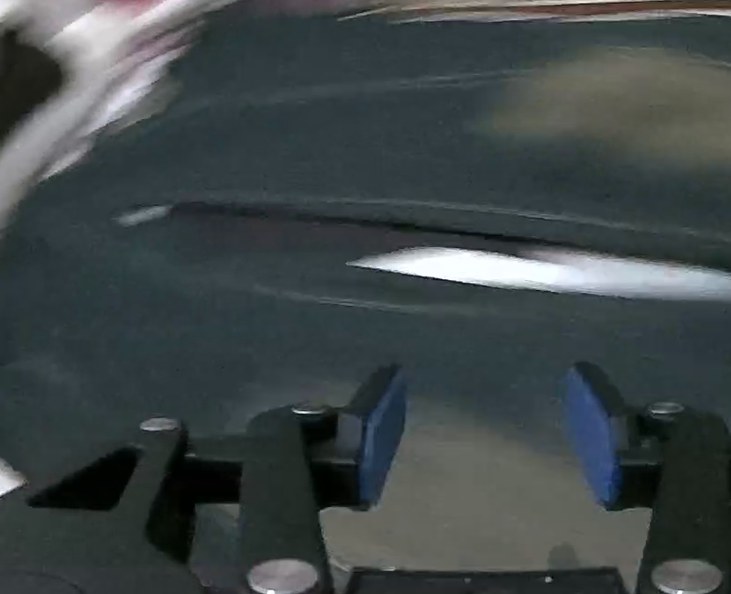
How far is the spot at pixel column 628, row 439 from the spot at pixel column 532, row 275?
A) 16.2 cm
B) 25.9 cm
B)
What's the range from the camera to the spot at pixel column 484, row 456?
A) 18.4 cm
B) 46.1 cm
C) 73.0 cm
D) 29.2 cm
D)
What's the distance to the spot at pixel column 628, row 439 from the camera position?
A) 9.1 cm
B) 5.2 cm
A)
Quick one: depth of the spot at pixel column 532, row 275?
A) 34.2 cm
B) 51.8 cm
A)
